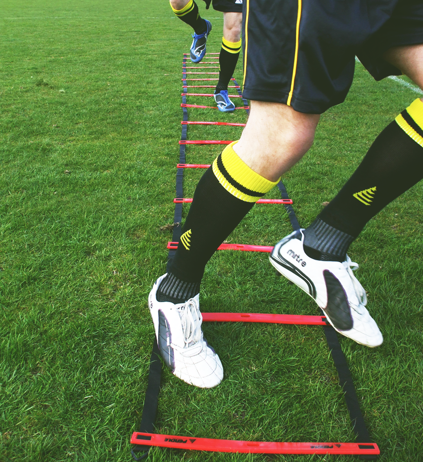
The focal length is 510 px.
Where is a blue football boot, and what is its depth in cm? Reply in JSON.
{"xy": [199, 44], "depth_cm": 313.8}
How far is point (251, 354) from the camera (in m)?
1.156
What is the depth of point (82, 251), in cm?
145.6
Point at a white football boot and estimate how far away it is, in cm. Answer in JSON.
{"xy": [328, 288], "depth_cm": 119.1}
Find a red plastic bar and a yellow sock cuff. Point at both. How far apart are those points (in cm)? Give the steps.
Red plastic bar: pixel (253, 445), depth ≈ 97.5 cm
Yellow sock cuff: pixel (239, 176), depth ≈ 97.8 cm
Gap in the image plane ≈ 51.6 cm
Depth gap = 97.8 - 97.5 = 0.3 cm
Total distance = sqrt(gap in the image plane^2 + depth gap^2) = sqrt(51.6^2 + 0.3^2) = 51.6 cm
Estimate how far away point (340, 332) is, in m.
1.180
